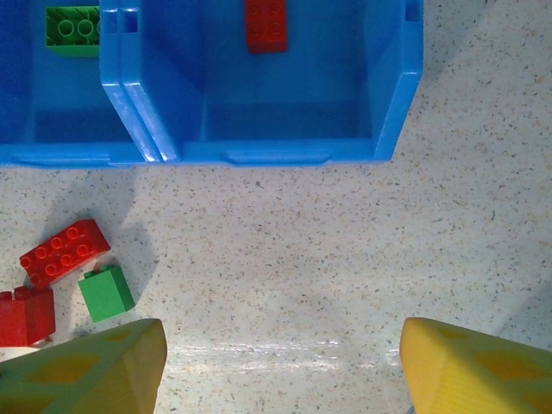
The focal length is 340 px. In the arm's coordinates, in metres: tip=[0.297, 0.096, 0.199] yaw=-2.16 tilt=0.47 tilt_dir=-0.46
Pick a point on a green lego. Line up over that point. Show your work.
Green lego: at (104, 288)
Going straight down, the gripper lands at: (295, 254)
Error right in the image ≈ -0.158 m
Error up in the image ≈ -0.028 m
Image right, in the arm's axes = (cos(yaw), sin(yaw)) = (cos(-2.16), sin(-2.16)) = (-0.556, -0.831)
Image up, in the arm's axes = (-sin(yaw), cos(yaw)) = (0.831, -0.556)
Move = error right · image right + error up · image up = -0.158 · (-0.556, -0.831) + (-0.028) · (0.831, -0.556) = (0.065, 0.147) m
Goal = tip + move = (0.297, 0.096) + (0.065, 0.147) = (0.362, 0.243) m
Distance to move = √(0.065² + 0.147²) = 0.161 m
Lined up already (within 0.02 m)? 0.161 ≥ 0.02, so no
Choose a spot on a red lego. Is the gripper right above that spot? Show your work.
Red lego: at (81, 241)
Going straight down, the gripper lands at: (295, 254)
Error right in the image ≈ -0.175 m
Error up in the image ≈ 0.012 m
Image right, in the arm's axes = (cos(yaw), sin(yaw)) = (cos(-2.16), sin(-2.16)) = (-0.556, -0.831)
Image up, in the arm's axes = (-sin(yaw), cos(yaw)) = (0.831, -0.556)
Move = error right · image right + error up · image up = -0.175 · (-0.556, -0.831) + 0.012 · (0.831, -0.556) = (0.107, 0.139) m
Goal = tip + move = (0.297, 0.096) + (0.107, 0.139) = (0.404, 0.235) m
Distance to move = √(0.107² + 0.139²) = 0.175 m
Lined up (within 0.02 m)? 0.175 ≥ 0.02, so no
